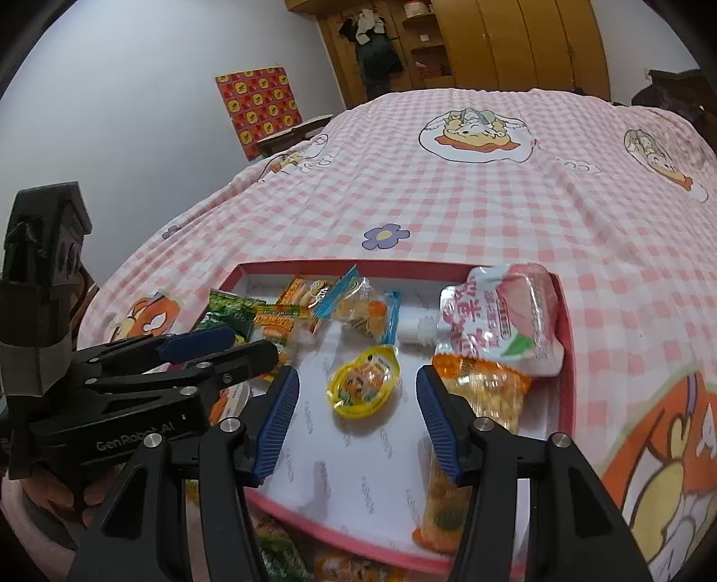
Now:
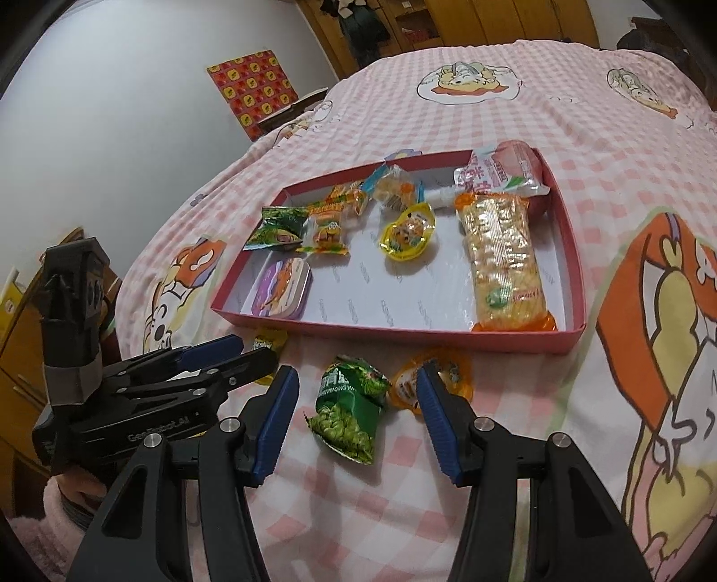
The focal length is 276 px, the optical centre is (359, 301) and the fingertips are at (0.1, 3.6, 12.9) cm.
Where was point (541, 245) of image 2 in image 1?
[530, 419]
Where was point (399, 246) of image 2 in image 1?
[350, 399]
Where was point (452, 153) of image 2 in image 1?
[443, 265]
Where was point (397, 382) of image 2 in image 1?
[323, 566]
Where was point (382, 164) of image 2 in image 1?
[352, 265]
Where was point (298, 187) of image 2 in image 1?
[255, 268]
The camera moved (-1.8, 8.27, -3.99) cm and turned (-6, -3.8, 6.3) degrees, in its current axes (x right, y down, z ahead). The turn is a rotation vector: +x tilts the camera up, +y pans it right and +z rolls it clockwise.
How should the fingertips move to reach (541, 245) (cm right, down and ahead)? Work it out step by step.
Match in image 1: (530, 419)
Lens distortion: too large to triangulate
Estimated depth ~ 16.0 cm
Right of the camera ~ 12.8 cm
Down from the camera ~ -4.0 cm
Offset = (right, down, depth) - fingertips = (12.8, -4.0, 16.0) - (0.1, 3.6, 12.9) = (12.7, -7.6, 3.1) cm
Between the fingers? no
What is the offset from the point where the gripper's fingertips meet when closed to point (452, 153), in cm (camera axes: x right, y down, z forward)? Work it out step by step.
Match in image 1: (443, 265)
Lens distortion: too large to triangulate
Estimated depth ~ 21.1 cm
Right of the camera ~ 8.4 cm
Down from the camera ~ -13.2 cm
Offset = (right, down, depth) - fingertips = (8.4, -13.2, 21.1) - (0.1, 3.6, 12.9) = (8.3, -16.8, 8.2) cm
Between the fingers? no
